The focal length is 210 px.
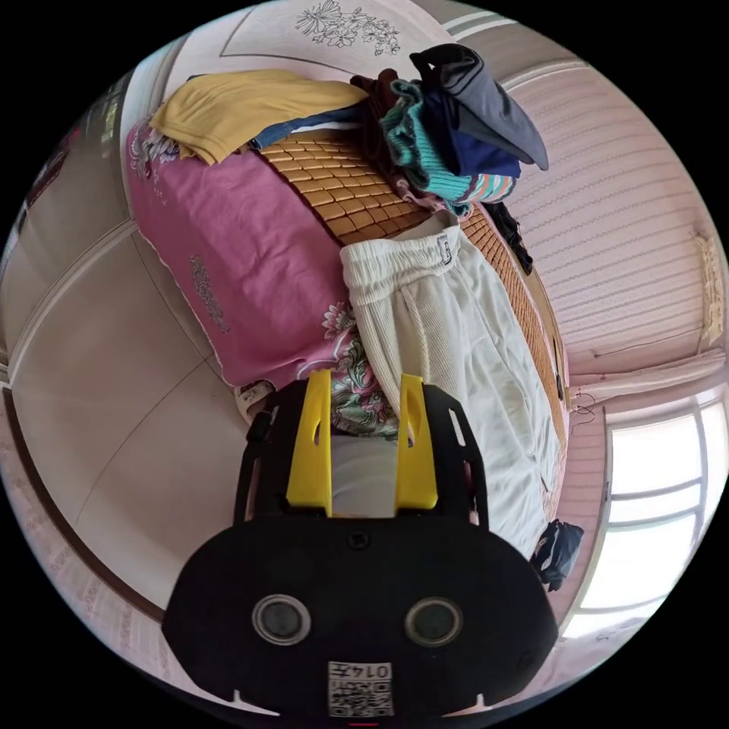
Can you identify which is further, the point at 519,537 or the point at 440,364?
the point at 519,537

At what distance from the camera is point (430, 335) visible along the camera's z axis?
0.678 feet

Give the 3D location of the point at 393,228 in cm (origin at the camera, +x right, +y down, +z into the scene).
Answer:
(4.1, -21.1, 27.2)

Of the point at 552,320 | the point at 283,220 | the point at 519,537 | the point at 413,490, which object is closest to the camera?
the point at 413,490

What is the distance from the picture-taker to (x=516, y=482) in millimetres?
353

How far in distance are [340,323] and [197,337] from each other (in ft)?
1.95

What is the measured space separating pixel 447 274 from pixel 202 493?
32.26 inches

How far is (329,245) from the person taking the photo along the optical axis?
208 millimetres

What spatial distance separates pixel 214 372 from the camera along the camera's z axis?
553mm

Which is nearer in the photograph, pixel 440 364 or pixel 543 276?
pixel 440 364

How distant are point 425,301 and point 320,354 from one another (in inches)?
4.71

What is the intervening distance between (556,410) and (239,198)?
1415mm

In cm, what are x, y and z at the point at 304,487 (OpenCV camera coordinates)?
(-2.0, 3.8, 6.4)

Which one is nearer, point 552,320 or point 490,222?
point 490,222

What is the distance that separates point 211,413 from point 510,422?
0.75m

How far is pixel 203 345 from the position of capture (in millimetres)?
540

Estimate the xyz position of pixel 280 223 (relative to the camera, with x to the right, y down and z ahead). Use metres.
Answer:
(-0.089, -0.156, 0.182)

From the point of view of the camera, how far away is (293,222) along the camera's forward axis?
0.621 ft

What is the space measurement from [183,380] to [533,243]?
2.45m

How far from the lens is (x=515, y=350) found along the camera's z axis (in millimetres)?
381

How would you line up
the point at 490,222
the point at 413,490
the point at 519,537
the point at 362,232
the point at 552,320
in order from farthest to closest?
the point at 552,320
the point at 490,222
the point at 519,537
the point at 362,232
the point at 413,490

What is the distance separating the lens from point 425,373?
20.2 cm

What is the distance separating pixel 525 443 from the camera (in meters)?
0.36
